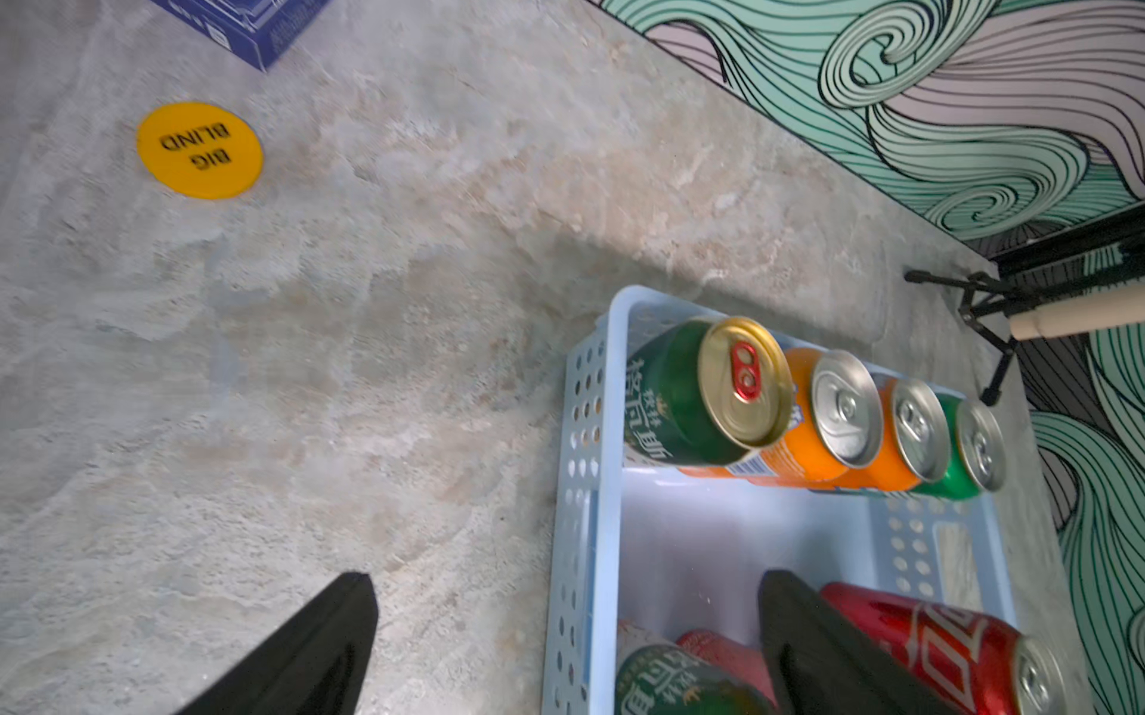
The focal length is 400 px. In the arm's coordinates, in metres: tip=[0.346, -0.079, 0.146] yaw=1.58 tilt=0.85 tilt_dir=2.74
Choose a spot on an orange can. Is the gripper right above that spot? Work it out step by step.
Orange can: at (912, 460)
Going straight down, the gripper lands at: (459, 536)
Gap right in the picture ≈ 0.220 m
Gap up in the picture ≈ 0.037 m
Picture right, in the arm's axes = (cos(yaw), sin(yaw)) = (cos(1.58), sin(1.58)) = (-0.009, 1.000)
Picture up, in the arm's axes = (-sin(yaw), cos(yaw)) = (-1.000, -0.009)
Move = gap right × picture right + gap up × picture up = 0.220 × (-0.009, 1.000) + 0.037 × (-1.000, -0.009) = (-0.039, 0.220) m
New position = tip + move = (0.346, -0.079) + (-0.039, 0.220) = (0.307, 0.141) m
Length of the move = √((-0.039)² + 0.220²) = 0.223 m
Lined up (within 0.02 m)? 0.223 ≥ 0.02, so no
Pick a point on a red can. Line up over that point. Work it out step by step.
Red can: at (992, 668)
Going straight down, the gripper lands at: (459, 536)
Gap right in the picture ≈ 0.274 m
Gap up in the picture ≈ -0.066 m
Picture right, in the arm's axes = (cos(yaw), sin(yaw)) = (cos(1.58), sin(1.58)) = (-0.009, 1.000)
Picture up, in the arm's axes = (-sin(yaw), cos(yaw)) = (-1.000, -0.009)
Move = gap right × picture right + gap up × picture up = 0.274 × (-0.009, 1.000) + (-0.066) × (-1.000, -0.009) = (0.064, 0.275) m
New position = tip + move = (0.346, -0.079) + (0.064, 0.275) = (0.410, 0.196) m
Length of the move = √(0.064² + 0.275²) = 0.282 m
Lined up to begin with (within 0.02 m)? 0.282 ≥ 0.02, so no
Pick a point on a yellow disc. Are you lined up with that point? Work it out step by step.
Yellow disc: at (200, 150)
Going straight down, the gripper lands at: (459, 536)
Gap right in the picture ≈ -0.144 m
Gap up in the picture ≈ 0.178 m
Picture right, in the arm's axes = (cos(yaw), sin(yaw)) = (cos(1.58), sin(1.58)) = (-0.009, 1.000)
Picture up, in the arm's axes = (-sin(yaw), cos(yaw)) = (-1.000, -0.009)
Move = gap right × picture right + gap up × picture up = -0.144 × (-0.009, 1.000) + 0.178 × (-1.000, -0.009) = (-0.177, -0.146) m
New position = tip + move = (0.346, -0.079) + (-0.177, -0.146) = (0.169, -0.225) m
Length of the move = √((-0.177)² + (-0.146)²) = 0.229 m
Lined up (within 0.02 m)? 0.229 ≥ 0.02, so no
